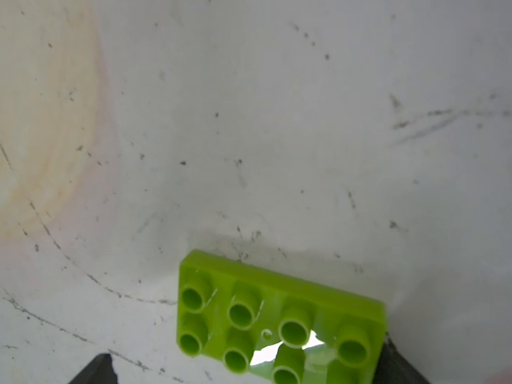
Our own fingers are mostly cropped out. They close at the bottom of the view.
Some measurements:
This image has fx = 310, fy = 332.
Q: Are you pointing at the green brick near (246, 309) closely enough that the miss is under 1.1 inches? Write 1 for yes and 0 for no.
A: 1
